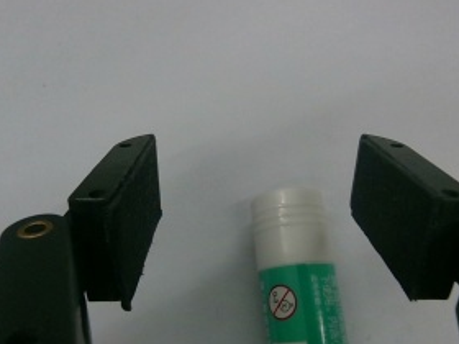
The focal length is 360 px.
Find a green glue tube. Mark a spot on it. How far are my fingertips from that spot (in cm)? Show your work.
Where the fingertips would meet: at (248, 161), depth ~ 10.8 cm
Green glue tube: at (300, 303), depth ~ 10.6 cm
Ahead = object depth - fingertip depth = 10.6 - 10.8 = -0.2 cm
Right of the fingertips ~ 1.6 cm
Down from the fingertips ~ 4.2 cm
Straight-line distance = sqrt(ahead**2 + right**2 + down**2) = sqrt((-0.2)**2 + 1.6**2 + 4.2**2) = 4.5 cm
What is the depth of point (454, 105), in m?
0.154
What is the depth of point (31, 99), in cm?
17.3
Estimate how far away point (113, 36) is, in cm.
18.5
